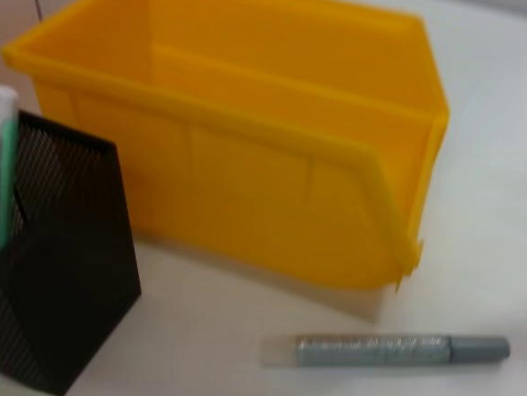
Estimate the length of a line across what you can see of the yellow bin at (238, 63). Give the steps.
Real size ≈ 21.9 cm
Edge pixels: (33, 78), (432, 165)
Size in pixels = √((432 - 33)² + (165 - 78)²) = 408 px
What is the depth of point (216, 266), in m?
0.334
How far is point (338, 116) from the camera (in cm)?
37.9
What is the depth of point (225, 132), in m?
0.258
